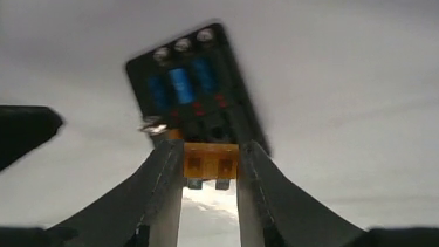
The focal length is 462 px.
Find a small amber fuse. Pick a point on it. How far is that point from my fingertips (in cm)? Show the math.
Where the fingertips would meet: at (201, 151), depth ≈ 14.9 cm
Small amber fuse: at (210, 161), depth ≈ 14.2 cm
Forward = object depth - fingertip depth = 14.2 - 14.9 = -0.7 cm
Right of the fingertips ≈ 0.3 cm
Down from the fingertips ≈ 0.2 cm
Straight-line distance = sqrt(forward^2 + right^2 + down^2) = sqrt((-0.7)^2 + 0.3^2 + 0.2^2) = 0.8 cm
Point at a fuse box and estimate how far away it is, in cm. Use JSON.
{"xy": [192, 93], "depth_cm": 24.8}
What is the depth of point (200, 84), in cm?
24.8
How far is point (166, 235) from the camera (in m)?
0.104
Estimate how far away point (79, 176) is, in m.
0.318
